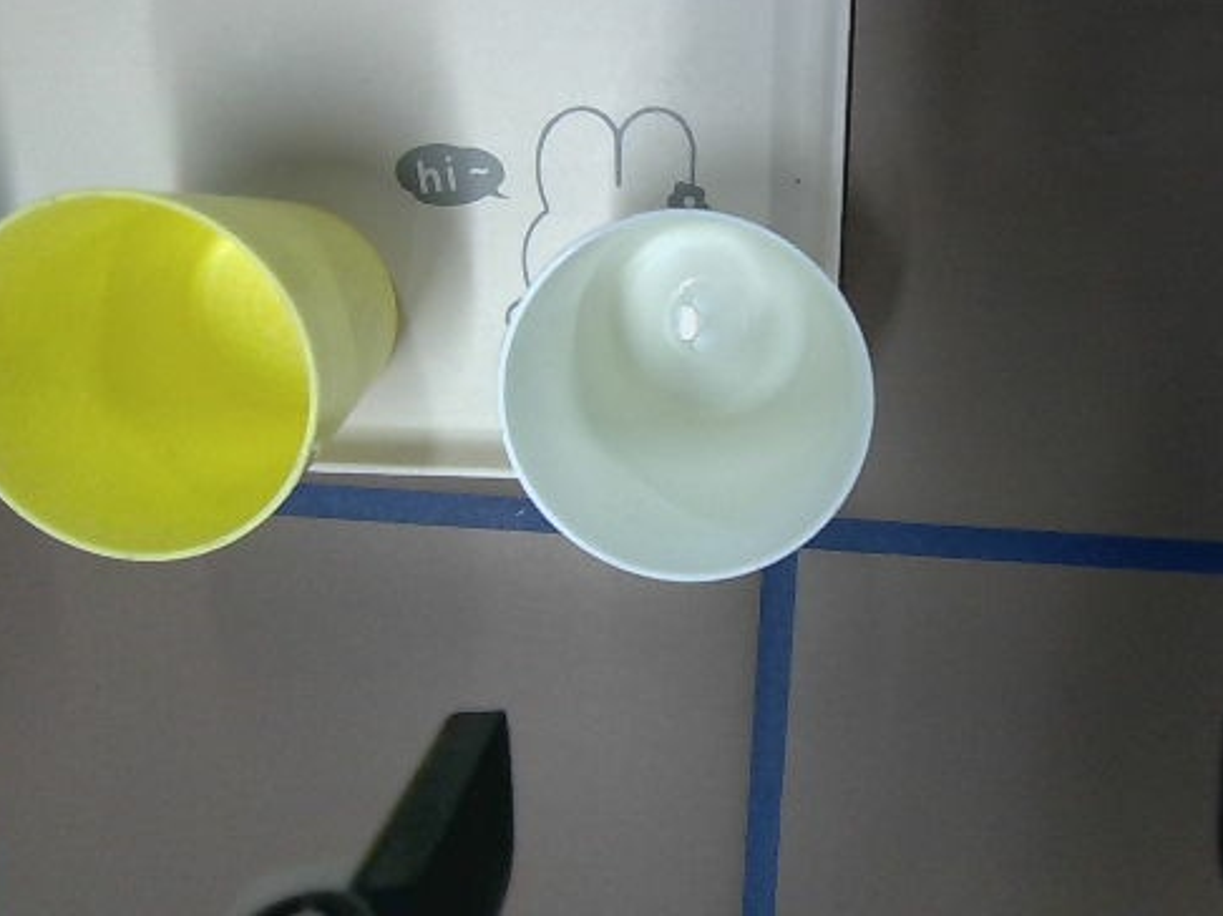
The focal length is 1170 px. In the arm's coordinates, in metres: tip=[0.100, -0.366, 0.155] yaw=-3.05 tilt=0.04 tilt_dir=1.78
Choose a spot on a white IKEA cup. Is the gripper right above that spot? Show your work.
White IKEA cup: pixel (688, 388)
Where the gripper would land: (832, 429)
Error right in the image ≈ -0.039 m
Error up in the image ≈ 0.013 m
Image right, in the arm's axes = (cos(yaw), sin(yaw)) = (cos(-3.05), sin(-3.05)) = (-0.996, -0.091)
Image up, in the arm's axes = (-sin(yaw), cos(yaw)) = (0.091, -0.996)
Move = error right * image right + error up * image up = -0.039 * (-0.996, -0.091) + 0.013 * (0.091, -0.996) = (0.040, -0.009) m
Target = tip + move = (0.100, -0.366) + (0.040, -0.009) = (0.140, -0.375) m
Length of the move = sqrt(0.040^2 + (-0.009)^2) = 0.041 m
Lined up (within 0.02 m)? 0.041 >= 0.02, so no
